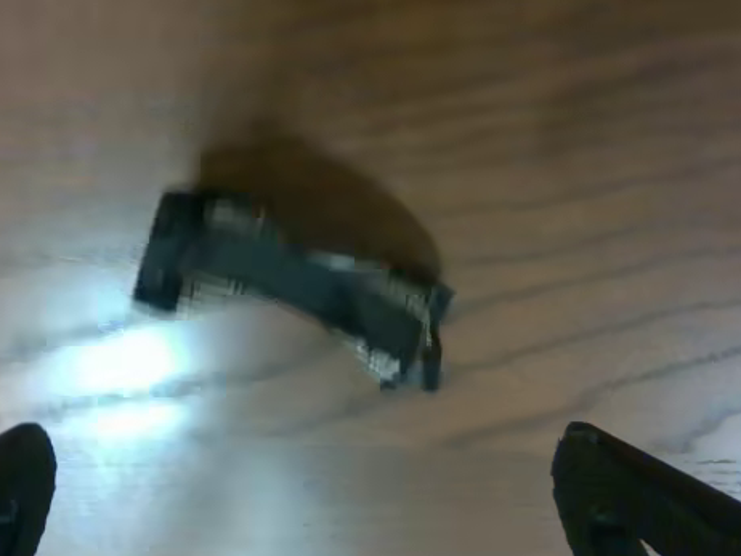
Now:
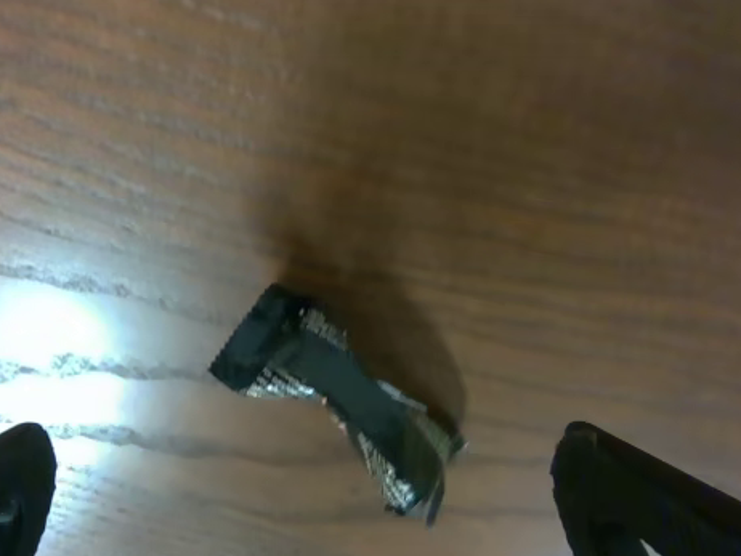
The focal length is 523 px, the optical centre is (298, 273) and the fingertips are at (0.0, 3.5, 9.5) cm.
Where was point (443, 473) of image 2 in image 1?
[430, 331]
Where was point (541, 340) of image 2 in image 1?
[495, 153]
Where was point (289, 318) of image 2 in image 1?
[194, 221]
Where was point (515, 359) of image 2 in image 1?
[474, 184]
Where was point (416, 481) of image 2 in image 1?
[394, 348]
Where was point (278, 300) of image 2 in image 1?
[177, 207]
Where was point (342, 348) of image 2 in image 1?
[253, 235]
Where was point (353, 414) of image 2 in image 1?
[290, 297]
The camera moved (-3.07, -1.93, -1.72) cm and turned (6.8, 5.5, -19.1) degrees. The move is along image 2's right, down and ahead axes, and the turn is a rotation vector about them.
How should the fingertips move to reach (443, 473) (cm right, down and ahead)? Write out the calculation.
In image 1: (430, 331)
Lens distortion: small
With the camera's turn undone = (430, 331) rotated by (-6.8, -5.5, 19.1) degrees = (345, 425)
Parallax in x = 345 - 443 = -98 px
Pixels from centre = 345 - 298 = 47 px
Depth = (focal length * move right - pixels from centre * move ahead) / parallax = (523 * (-3.07) - 47 * (-1.72)) / (-98) = (-1605.61 - (-80.84)) / (-98) = -1524.77 / (-98) = 15.6 cm
Right of the camera = (x - centre x) * depth / focal length = (443 - 298) * 15.6 / 523 = 4.3 cm
Down from the camera = (y - centre y) * depth / focal length = (473 - 273) * 15.6 / 523 = 6.0 cm
Offset = (right, down, depth) - fingertips = (4.3, 6.0, 15.6) - (0.0, 3.5, 9.5) = (4.3, 2.5, 6.1) cm
Between the fingers? no
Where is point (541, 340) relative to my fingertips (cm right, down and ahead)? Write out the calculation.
In image 1: (495, 153)
Lens distortion: small
With the camera's turn undone = (495, 153) rotated by (-6.8, -5.5, 19.1) degrees = (455, 278)
Parallax in x = 455 - 541 = -86 px
Pixels from centre = 455 - 298 = 157 px
Depth = (focal length * move right - pixels from centre * move ahead) / parallax = (523 * (-3.07) - 157 * (-1.72)) / (-86) = (-1605.61 - (-270.04)) / (-86) = -1335.57 / (-86) = 15.5 cm
Right of the camera = (x - centre x) * depth / focal length = (541 - 298) * 15.5 / 523 = 7.2 cm
Down from the camera = (y - centre y) * depth / focal length = (340 - 273) * 15.5 / 523 = 2.0 cm
Offset = (right, down, depth) - fingertips = (7.2, 2.0, 15.5) - (0.0, 3.5, 9.5) = (7.2, -1.5, 6.0) cm
Between the fingers? no
